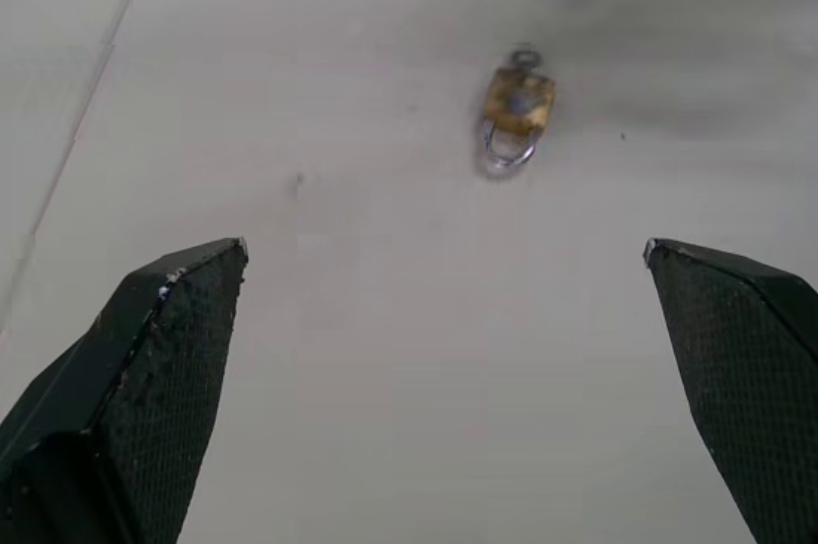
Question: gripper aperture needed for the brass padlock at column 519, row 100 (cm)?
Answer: Approximately 2.3 cm

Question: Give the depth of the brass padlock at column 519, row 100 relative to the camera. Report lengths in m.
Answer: Approximately 0.211 m

